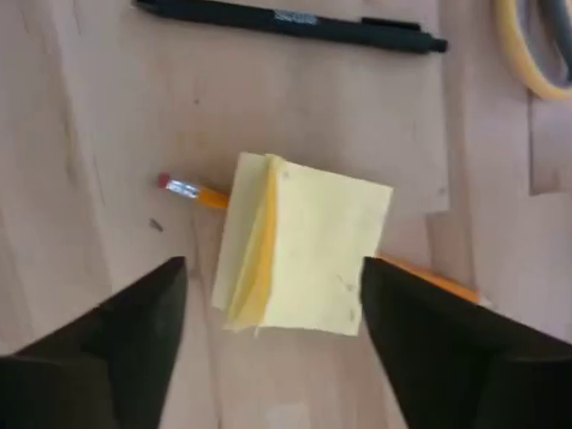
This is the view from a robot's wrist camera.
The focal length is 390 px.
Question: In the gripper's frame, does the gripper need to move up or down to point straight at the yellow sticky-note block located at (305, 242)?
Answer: You'd move down.

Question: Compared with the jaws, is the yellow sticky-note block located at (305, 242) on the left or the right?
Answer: The answer is right.

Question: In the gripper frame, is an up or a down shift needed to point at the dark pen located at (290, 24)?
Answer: The gripper should go up.

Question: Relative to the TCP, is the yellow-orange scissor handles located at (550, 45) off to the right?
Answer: Yes.

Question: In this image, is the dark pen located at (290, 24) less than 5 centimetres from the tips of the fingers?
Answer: No.

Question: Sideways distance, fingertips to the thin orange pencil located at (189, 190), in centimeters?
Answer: 3.7 centimetres left, more or less.

